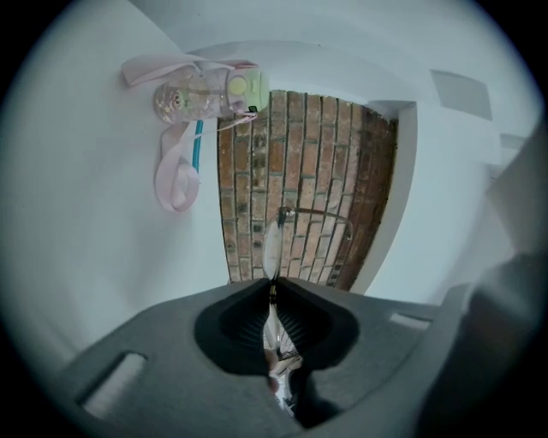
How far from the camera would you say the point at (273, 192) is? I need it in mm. ~466 millimetres
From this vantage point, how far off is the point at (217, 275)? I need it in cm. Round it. ~48 centimetres
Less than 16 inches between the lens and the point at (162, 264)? yes
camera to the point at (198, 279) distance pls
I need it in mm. ~332 millimetres
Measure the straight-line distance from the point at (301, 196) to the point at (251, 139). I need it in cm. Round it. ~27 centimetres
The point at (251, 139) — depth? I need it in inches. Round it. ~16 inches
